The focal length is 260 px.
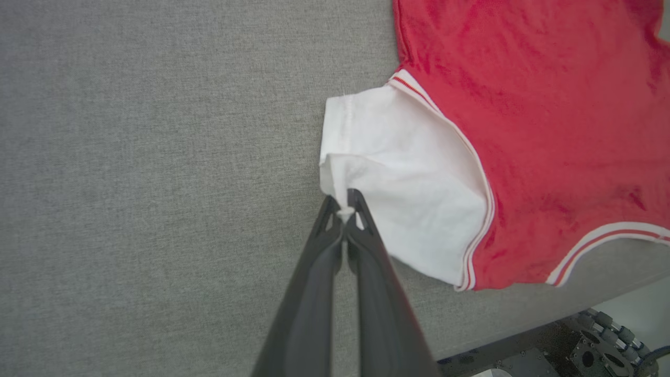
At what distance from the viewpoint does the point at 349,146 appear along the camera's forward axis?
16.5 centimetres

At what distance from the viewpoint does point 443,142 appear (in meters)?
0.18

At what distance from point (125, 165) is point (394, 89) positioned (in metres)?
0.18

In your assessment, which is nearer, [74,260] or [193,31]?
[74,260]

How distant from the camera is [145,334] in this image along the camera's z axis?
0.14 m

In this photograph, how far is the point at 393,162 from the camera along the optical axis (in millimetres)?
166

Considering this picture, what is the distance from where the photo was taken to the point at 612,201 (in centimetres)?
20.1

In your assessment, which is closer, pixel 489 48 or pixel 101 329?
pixel 101 329

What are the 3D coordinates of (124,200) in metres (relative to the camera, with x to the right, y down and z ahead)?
(-0.125, 0.012, 0.149)

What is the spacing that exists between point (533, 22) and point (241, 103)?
255 mm

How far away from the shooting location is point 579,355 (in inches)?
14.34

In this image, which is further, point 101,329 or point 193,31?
point 193,31

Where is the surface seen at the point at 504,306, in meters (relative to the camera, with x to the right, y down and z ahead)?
(0.130, 0.096, 0.189)

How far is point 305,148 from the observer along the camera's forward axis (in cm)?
16.9

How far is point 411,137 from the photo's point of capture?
0.17 metres

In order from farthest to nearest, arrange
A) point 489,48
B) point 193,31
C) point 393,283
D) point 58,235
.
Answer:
point 489,48 > point 193,31 > point 58,235 > point 393,283

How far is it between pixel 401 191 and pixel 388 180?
0.01 m

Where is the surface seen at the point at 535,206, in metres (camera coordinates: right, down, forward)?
(0.150, 0.020, 0.186)

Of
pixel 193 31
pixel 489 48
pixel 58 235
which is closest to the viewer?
pixel 58 235

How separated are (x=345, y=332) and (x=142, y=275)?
0.13 meters

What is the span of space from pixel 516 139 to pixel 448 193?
82 mm

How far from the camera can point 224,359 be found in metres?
0.15

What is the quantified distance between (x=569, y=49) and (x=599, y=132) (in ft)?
0.26
